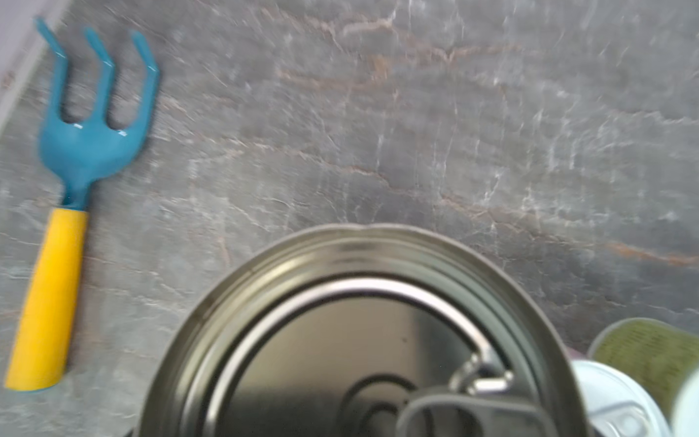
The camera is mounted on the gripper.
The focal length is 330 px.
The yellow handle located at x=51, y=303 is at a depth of 20.7 centimetres.
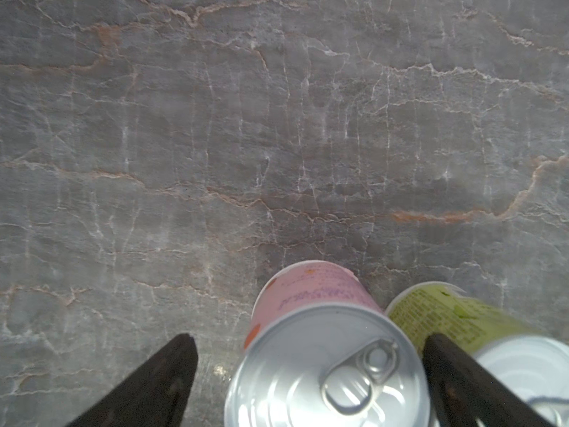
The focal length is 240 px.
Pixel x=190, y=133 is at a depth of 14.1 centimetres.
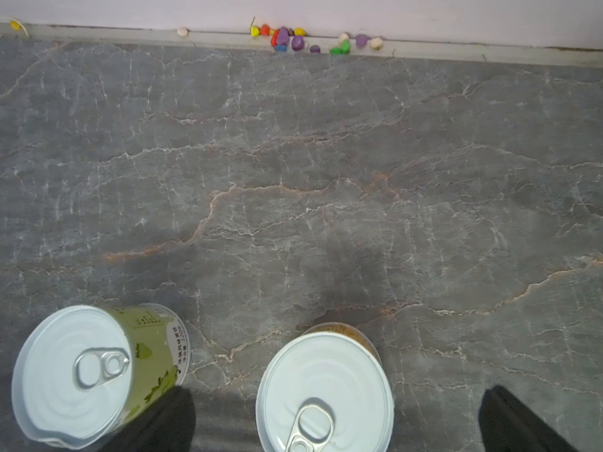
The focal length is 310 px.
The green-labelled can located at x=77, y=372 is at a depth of 19.2 centimetres.
